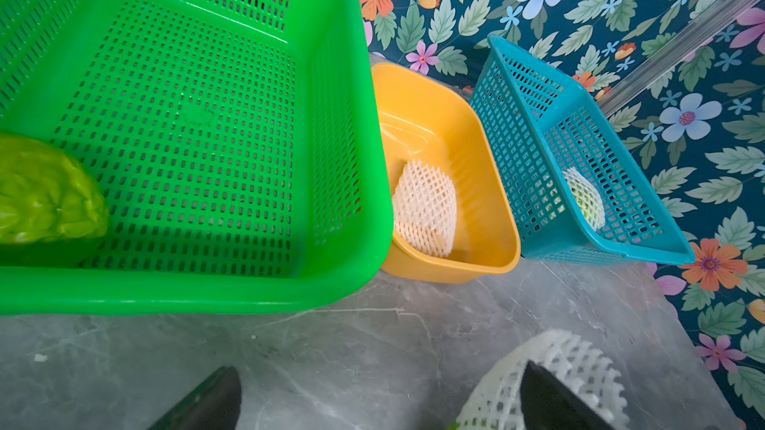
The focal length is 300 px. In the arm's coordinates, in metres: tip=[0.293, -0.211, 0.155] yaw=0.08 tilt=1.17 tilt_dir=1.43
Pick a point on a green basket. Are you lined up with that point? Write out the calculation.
Green basket: pixel (160, 296)
Spot straight below the gripper: (288, 418)
Gap right in the image ≈ -0.077 m
Gap up in the image ≈ 0.030 m
Image right, in the arm's axes = (cos(yaw), sin(yaw)) = (cos(0.08), sin(0.08)) = (0.997, 0.080)
Image up, in the arm's axes = (-sin(yaw), cos(yaw)) = (-0.080, 0.997)
Move = gap right * image right + gap up * image up = -0.077 * (0.997, 0.080) + 0.030 * (-0.080, 0.997) = (-0.079, 0.024) m
Goal = tip + move = (0.293, -0.211) + (-0.079, 0.024) = (0.214, -0.187) m
Length of the move = sqrt((-0.079)^2 + 0.024^2) = 0.083 m
Lined up (within 0.02 m)? 0.083 >= 0.02, so no
